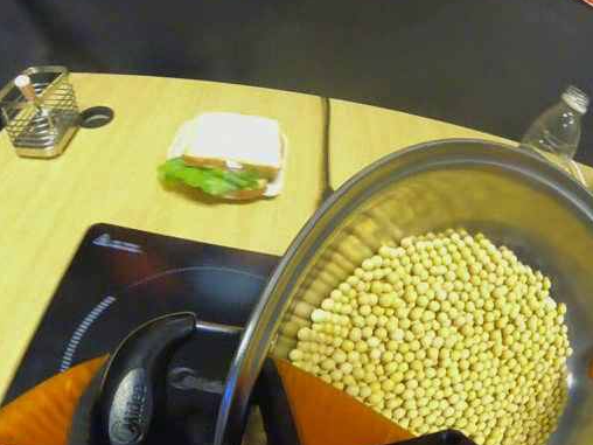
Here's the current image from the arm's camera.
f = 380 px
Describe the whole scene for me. A metal pot holding many small, round, pale yellow pieces is in the foreground, near a black cooktop on a light wooden table. Farther back are a sandwich with a green leafy filling, a small wire basket and a clear bottle. The background behind the table is dark.
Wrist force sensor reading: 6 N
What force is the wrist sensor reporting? The wrist sensor is reporting a force of 6 N.
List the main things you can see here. Pot, beans, sandwich, cooktop, wire basket, clear bottle, table
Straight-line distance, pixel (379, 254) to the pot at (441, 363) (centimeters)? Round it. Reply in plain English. The distance of pixel (379, 254) from the pot at (441, 363) is about 8 centimetres.
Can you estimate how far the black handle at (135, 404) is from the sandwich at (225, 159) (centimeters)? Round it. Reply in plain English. Measured in 3D, the distance from the sandwich at (225, 159) to the black handle at (135, 404) is 32 centimetres.
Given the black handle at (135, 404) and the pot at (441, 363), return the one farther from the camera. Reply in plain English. Of the black handle at (135, 404) and the pot at (441, 363), the more distant from the viewpoint is the pot.
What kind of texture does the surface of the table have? Light wood grain
